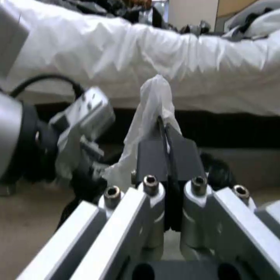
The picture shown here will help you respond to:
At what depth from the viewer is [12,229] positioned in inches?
26.64

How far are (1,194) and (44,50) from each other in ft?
1.74

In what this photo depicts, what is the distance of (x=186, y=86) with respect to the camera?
0.70 metres

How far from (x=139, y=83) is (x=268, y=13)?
83.6 centimetres

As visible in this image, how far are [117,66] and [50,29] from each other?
0.23 meters

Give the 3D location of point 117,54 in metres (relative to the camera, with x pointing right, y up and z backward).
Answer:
(-0.074, 0.215, -0.644)

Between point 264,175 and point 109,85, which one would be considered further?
point 264,175

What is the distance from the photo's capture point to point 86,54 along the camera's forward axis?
24.82 inches

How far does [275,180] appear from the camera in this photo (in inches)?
37.80

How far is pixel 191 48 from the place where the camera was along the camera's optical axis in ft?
2.28

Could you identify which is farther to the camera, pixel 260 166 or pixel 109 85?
pixel 260 166

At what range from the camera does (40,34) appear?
613mm

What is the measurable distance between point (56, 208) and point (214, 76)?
729mm

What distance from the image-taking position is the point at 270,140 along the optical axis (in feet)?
2.92

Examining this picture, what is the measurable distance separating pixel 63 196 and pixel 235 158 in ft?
2.53

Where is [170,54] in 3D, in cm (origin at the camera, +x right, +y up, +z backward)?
(10.9, 22.9, -67.4)

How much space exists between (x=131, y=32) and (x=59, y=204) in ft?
1.90

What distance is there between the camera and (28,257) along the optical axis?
58.4cm

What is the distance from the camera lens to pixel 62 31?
0.62m

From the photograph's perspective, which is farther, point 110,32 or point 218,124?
point 218,124

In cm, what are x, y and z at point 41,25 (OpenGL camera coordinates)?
(-31.2, 27.2, -61.4)
